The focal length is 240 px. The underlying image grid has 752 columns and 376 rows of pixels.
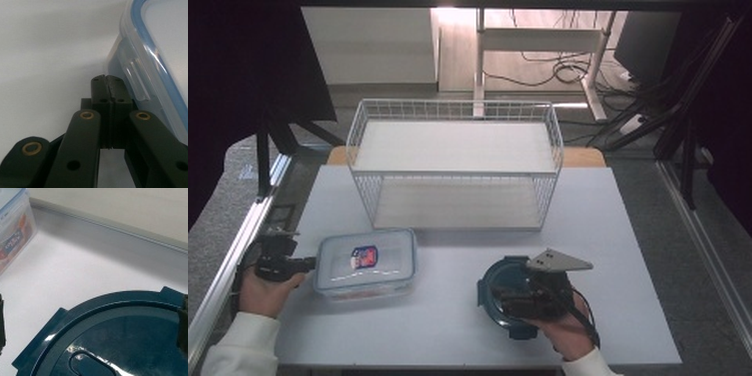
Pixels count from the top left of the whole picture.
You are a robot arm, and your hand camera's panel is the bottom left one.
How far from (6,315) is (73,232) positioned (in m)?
0.140

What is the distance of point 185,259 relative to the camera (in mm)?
275

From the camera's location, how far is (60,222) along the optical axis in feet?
1.109

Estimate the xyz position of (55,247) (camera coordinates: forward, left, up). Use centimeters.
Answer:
(30.7, 4.9, 4.3)

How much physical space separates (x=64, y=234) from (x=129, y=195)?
0.102 metres

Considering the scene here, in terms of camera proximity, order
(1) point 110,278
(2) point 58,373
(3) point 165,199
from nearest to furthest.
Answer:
(2) point 58,373, (1) point 110,278, (3) point 165,199

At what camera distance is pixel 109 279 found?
0.268m

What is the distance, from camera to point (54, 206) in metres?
0.345

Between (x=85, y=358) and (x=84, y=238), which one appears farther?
(x=84, y=238)

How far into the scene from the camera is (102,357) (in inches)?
5.58

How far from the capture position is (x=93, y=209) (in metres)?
0.324

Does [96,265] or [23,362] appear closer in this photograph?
[23,362]

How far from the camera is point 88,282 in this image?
10.53 inches

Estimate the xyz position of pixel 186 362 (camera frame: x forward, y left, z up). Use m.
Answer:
(0.137, -0.050, -0.044)

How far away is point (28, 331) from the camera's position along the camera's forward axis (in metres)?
0.236

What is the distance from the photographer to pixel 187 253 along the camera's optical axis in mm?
278

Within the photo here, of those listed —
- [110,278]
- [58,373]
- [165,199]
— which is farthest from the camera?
[165,199]

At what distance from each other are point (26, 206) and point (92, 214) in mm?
85

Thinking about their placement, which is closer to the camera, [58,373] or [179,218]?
[58,373]

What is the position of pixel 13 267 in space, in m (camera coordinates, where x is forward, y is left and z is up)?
(0.292, 0.099, 0.017)

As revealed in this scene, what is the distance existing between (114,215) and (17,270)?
0.139 metres

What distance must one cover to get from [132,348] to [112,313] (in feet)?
0.088
